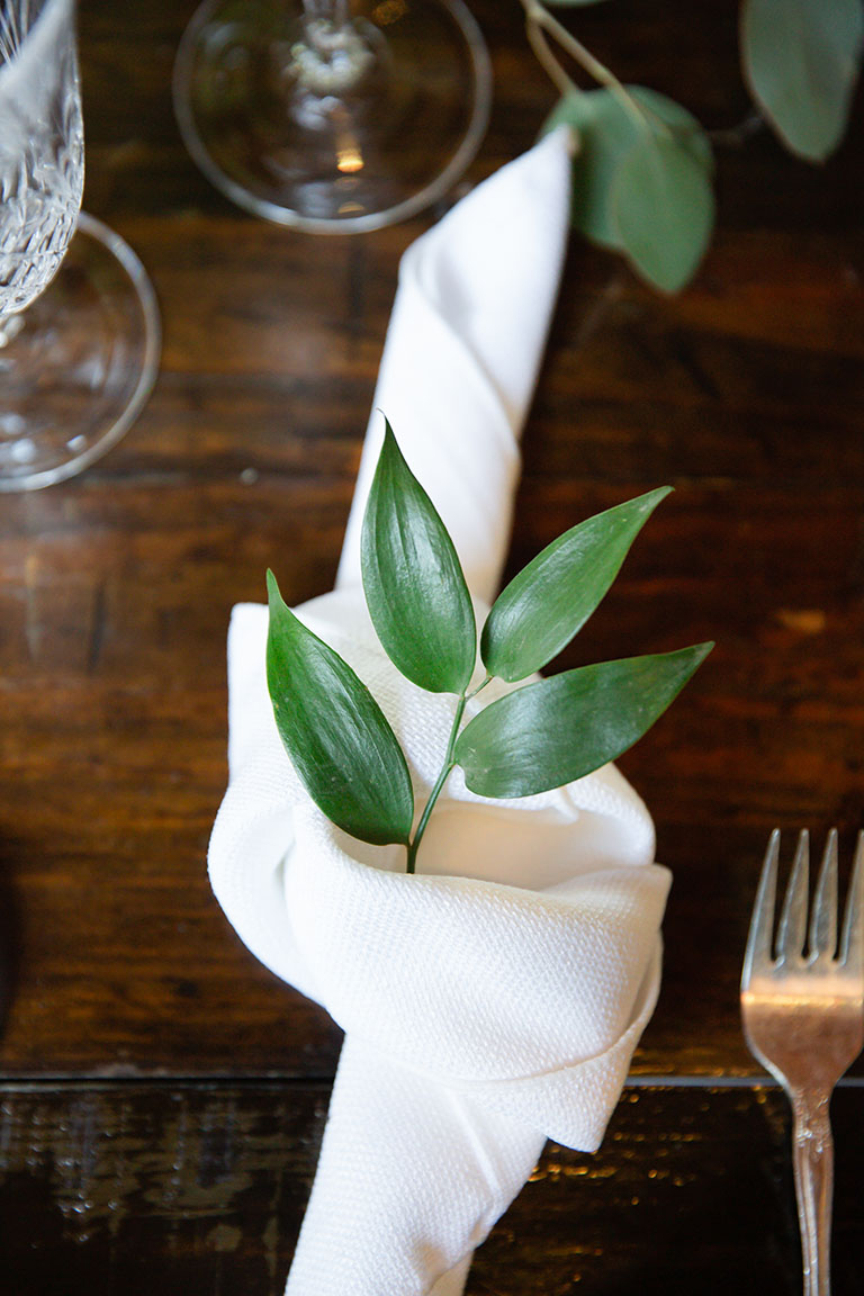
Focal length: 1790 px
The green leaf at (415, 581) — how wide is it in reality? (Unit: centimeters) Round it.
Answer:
around 2 cm
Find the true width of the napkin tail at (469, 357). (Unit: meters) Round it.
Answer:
around 0.04 m
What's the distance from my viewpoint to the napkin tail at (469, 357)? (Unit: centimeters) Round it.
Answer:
around 44 cm
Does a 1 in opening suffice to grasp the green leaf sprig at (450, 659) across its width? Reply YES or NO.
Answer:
NO
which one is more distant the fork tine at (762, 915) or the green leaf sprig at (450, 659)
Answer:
the fork tine
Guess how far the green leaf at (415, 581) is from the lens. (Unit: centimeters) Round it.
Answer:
around 35 cm
